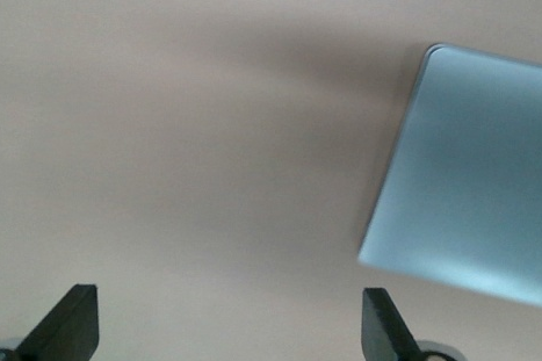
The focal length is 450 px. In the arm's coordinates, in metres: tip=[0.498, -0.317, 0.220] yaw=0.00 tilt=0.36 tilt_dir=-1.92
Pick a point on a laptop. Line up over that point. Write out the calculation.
Laptop: pixel (503, 199)
Where the gripper would land: (281, 89)
Offset right in the image: about 0.188 m
Offset up in the image: about -0.088 m
Image right, in the arm's axes = (cos(yaw), sin(yaw)) = (cos(0.00), sin(0.00)) = (1.000, 0.000)
Image up, in the arm's axes = (-sin(yaw), cos(yaw)) = (0.000, 1.000)
Move = offset right * image right + offset up * image up = 0.188 * (1.000, 0.000) + (-0.088) * (0.000, 1.000) = (0.188, -0.088) m
Target = tip + move = (0.498, -0.317) + (0.188, -0.088) = (0.686, -0.405) m
Length of the move = sqrt(0.188^2 + (-0.088)^2) = 0.208 m
Lined up before moving (within 0.02 m)? 0.208 >= 0.02, so no
